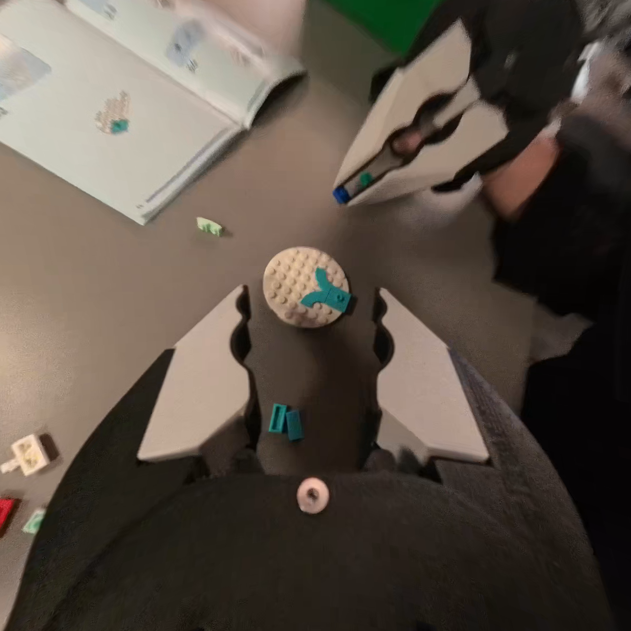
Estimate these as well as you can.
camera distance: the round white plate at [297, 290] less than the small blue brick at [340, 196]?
No

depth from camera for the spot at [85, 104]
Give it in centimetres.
19.0 cm from the camera.

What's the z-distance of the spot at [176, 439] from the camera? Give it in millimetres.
Somewhere near 63 mm.

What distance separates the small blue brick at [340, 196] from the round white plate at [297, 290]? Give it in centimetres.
It comes to 6.9 cm.

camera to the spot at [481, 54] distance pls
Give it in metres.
The depth is 0.150 m.

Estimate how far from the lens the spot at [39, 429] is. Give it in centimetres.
Around 13.0 cm.

